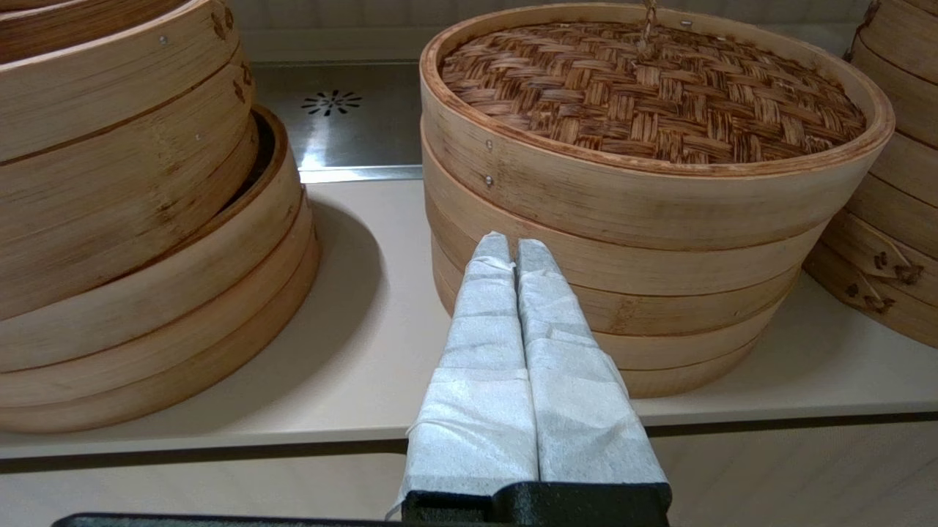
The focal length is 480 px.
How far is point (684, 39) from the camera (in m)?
0.332
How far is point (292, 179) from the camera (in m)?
0.354
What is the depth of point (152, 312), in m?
0.265
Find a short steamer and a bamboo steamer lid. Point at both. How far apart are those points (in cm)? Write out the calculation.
Short steamer: at (630, 293), depth ~ 25.8 cm
Bamboo steamer lid: at (648, 91), depth ~ 26.2 cm
Offset in the image plane ~ 11.3 cm
Depth offset = 26.2 - 25.8 = 0.4 cm
Distance = sqrt(offset in the image plane**2 + depth offset**2) = sqrt(11.3**2 + 0.4**2) = 11.3 cm
